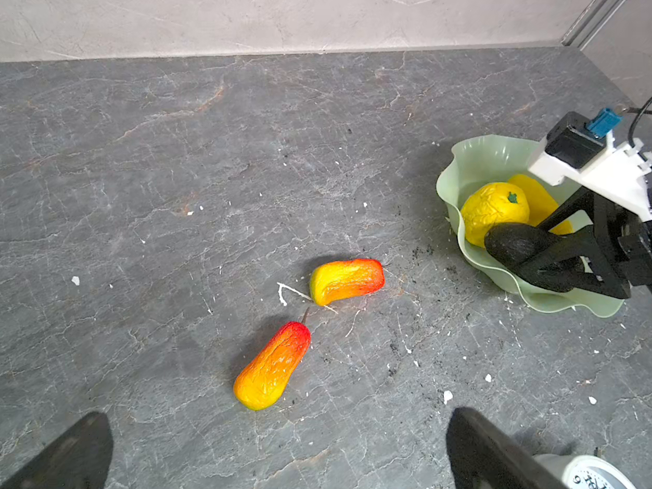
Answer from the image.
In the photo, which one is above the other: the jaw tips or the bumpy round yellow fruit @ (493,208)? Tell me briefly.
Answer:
In the photo, the bumpy round yellow fruit @ (493,208) is above the jaw tips.
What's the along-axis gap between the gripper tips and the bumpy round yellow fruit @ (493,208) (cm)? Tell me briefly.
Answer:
30.0 centimeters forward.
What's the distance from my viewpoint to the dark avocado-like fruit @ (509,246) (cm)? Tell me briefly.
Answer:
37.1 centimeters from the camera.
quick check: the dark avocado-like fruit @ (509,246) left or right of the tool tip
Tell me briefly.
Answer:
The dark avocado-like fruit @ (509,246)? right.
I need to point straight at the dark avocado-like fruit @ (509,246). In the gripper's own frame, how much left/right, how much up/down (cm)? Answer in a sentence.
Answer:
The in-plane displacement from the gripper axis to the dark avocado-like fruit @ (509,246) amounts to 24.5 centimeters to the right and 8.8 centimeters down.
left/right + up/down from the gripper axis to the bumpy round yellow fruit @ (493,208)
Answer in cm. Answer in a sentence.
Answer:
You'd move 24.2 centimeters to the right and 6.4 centimeters down.
